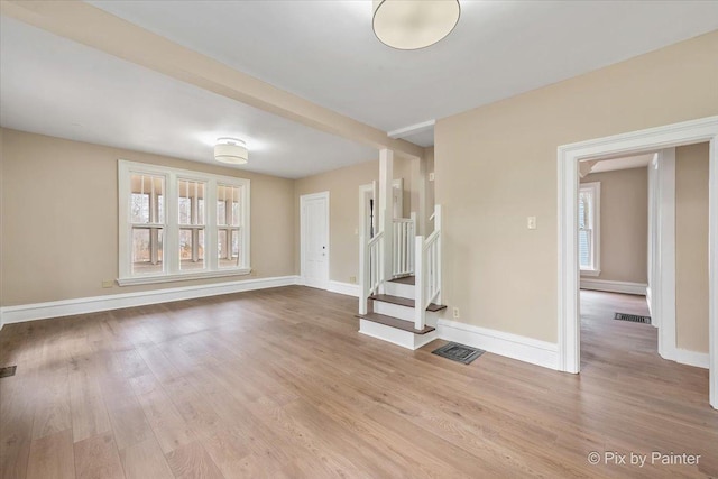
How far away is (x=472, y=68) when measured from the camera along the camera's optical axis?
8.20 feet

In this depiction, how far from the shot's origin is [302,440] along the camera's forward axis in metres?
1.74

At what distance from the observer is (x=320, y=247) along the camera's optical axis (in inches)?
268

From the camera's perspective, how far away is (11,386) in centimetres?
231

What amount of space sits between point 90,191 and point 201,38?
409 cm

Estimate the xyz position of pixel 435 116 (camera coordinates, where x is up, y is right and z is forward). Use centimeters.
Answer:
(153, 95, 349)

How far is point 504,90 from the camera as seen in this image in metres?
2.84

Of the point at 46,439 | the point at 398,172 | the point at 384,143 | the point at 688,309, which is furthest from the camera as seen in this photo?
the point at 398,172

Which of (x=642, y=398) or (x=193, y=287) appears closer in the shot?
(x=642, y=398)

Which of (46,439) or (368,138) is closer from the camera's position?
(46,439)

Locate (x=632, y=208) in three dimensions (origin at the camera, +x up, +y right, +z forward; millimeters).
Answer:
(655, 5698, 5867)

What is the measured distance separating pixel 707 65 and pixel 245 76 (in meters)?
3.63

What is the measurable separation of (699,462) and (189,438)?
2.92m

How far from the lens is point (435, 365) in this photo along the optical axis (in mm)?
2748

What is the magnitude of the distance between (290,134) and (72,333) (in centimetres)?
385

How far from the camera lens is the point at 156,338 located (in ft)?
11.3

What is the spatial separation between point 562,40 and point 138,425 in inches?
161

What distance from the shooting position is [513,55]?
91.0 inches

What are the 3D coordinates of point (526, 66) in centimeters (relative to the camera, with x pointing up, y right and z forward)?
(151, 147, 246)

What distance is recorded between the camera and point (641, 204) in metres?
5.77

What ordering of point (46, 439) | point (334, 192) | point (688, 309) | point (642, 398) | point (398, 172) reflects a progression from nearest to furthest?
1. point (46, 439)
2. point (642, 398)
3. point (688, 309)
4. point (398, 172)
5. point (334, 192)

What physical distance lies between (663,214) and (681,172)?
43 centimetres

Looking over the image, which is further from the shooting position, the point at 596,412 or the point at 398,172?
the point at 398,172
